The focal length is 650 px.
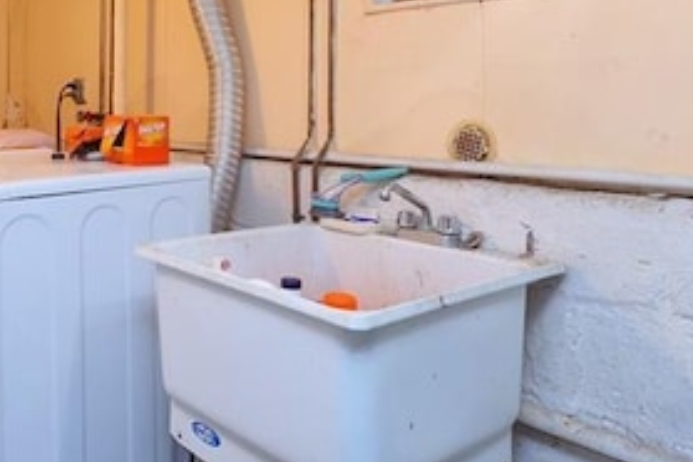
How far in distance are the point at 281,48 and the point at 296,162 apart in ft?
1.23

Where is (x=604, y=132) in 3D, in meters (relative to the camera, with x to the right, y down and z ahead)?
(0.50, -0.22, 1.50)

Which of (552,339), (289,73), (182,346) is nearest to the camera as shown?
(182,346)

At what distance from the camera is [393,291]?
170 cm

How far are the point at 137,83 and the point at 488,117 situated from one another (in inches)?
58.3

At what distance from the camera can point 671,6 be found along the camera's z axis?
139 cm

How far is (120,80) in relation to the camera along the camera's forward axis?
236 centimetres

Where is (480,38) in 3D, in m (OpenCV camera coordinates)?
(0.30, -0.47, 1.63)

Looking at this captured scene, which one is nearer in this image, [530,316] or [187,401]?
[187,401]

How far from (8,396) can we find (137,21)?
1614 millimetres

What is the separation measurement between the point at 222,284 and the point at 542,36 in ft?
2.96

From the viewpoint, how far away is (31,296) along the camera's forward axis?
1403 mm

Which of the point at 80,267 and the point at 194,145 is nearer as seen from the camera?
the point at 80,267

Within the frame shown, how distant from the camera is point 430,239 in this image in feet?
5.58

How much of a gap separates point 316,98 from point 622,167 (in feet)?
2.72

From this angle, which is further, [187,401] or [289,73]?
[289,73]

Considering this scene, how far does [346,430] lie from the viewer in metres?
1.12

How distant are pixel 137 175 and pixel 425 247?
72 cm

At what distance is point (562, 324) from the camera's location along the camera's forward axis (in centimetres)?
160

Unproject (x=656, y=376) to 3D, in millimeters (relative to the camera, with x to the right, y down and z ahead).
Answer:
(562, 258, 1515)

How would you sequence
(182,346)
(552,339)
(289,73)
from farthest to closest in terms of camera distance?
(289,73) > (552,339) > (182,346)

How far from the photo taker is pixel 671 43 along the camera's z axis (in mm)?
1402

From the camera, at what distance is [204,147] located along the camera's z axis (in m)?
2.27
